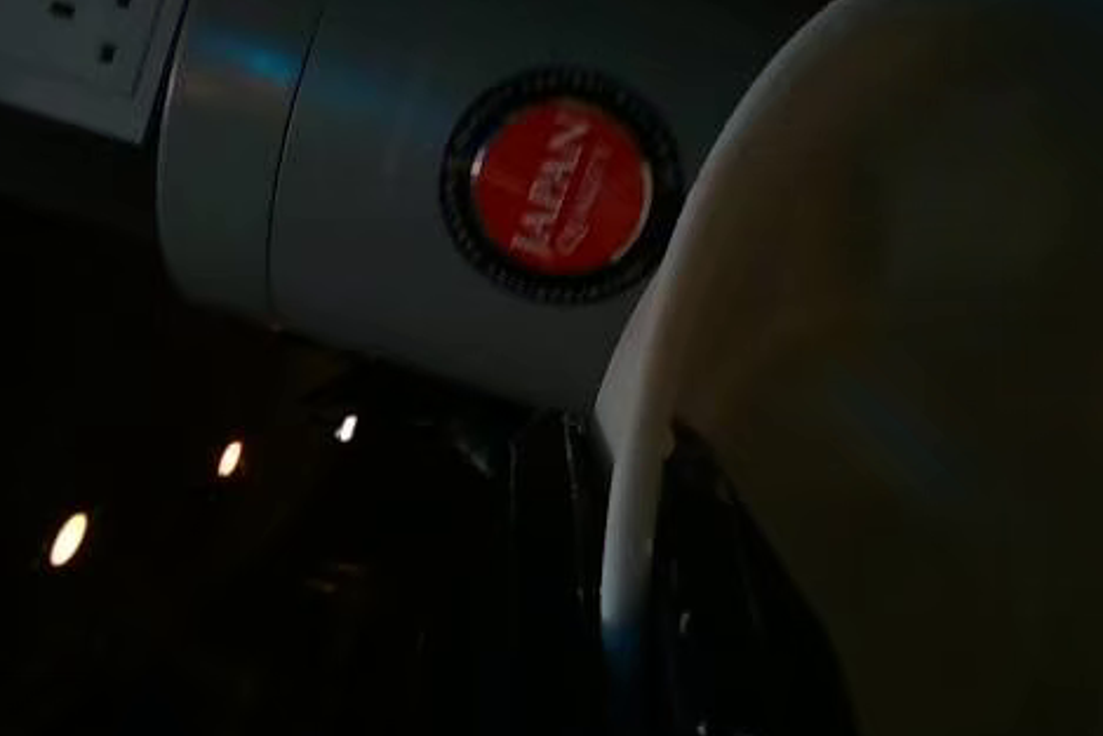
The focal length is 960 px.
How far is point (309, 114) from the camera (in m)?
0.19
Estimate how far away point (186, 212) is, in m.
0.20
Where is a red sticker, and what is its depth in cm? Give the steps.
Position in the image: (560, 182)
Opposite edges: (503, 128), (626, 251)
Apparent span = √((626 - 503)² + (251 - 128)²) = 174 px
Real span ≈ 3.5 cm
Depth = focal length · real span / apparent span = 960 · 3.5 / 174 = 19.3 cm
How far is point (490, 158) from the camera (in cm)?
19.2
